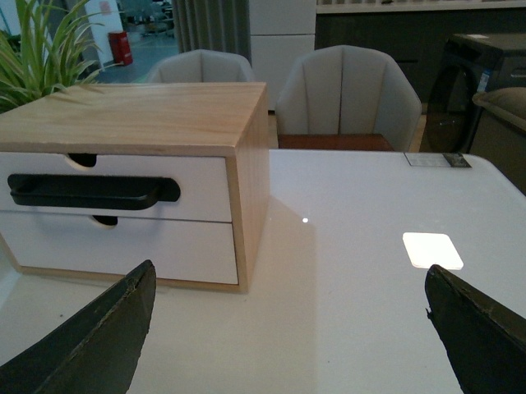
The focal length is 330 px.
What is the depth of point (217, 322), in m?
0.403
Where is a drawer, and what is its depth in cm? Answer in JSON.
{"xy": [200, 176], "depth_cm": 34.0}
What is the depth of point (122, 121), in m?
0.395
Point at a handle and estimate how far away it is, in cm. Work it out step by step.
Location: (130, 193)
Edges: (10, 190), (179, 194)
Apparent size = √((179 - 10)² + (194 - 190)²) = 169 px
Real size ≈ 18.6 cm
Depth = focal length · real size / apparent size = 330 · 18.6 / 169 = 36.3 cm
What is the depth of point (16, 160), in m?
0.361
